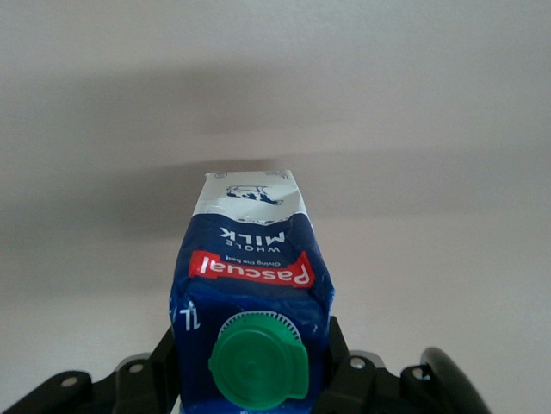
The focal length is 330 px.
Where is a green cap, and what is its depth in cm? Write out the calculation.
Location: (259, 361)
Opposite edges: (213, 375), (303, 347)
Apparent span = √((303 - 213)² + (375 - 347)²) = 94 px
Real span ≈ 3.2 cm
Depth = focal length · real span / apparent span = 330 · 3.2 / 94 = 11.2 cm
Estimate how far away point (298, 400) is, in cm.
11.8
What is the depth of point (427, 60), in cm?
31.8
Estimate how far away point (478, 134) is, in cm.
35.5
